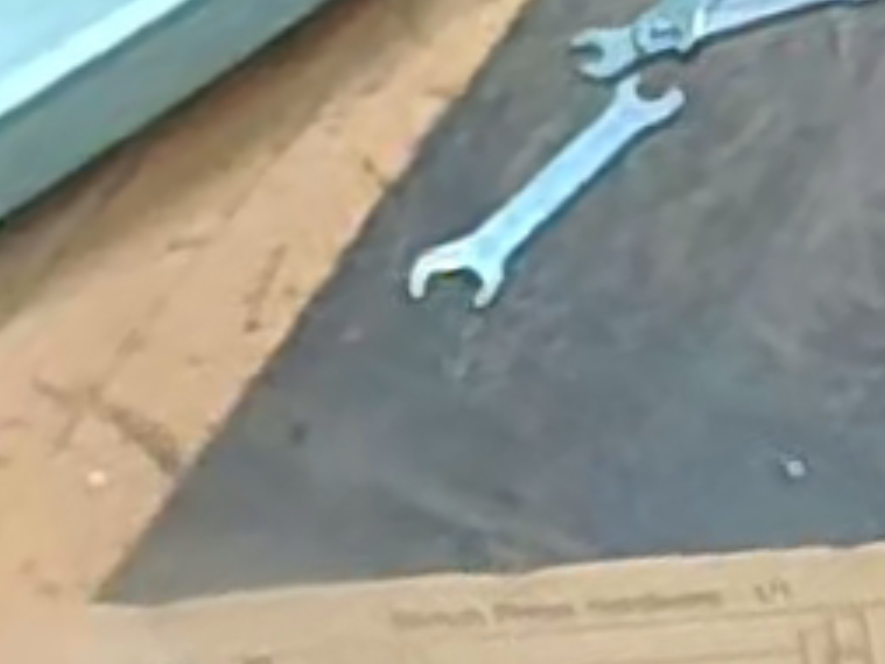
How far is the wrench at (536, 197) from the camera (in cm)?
70.2
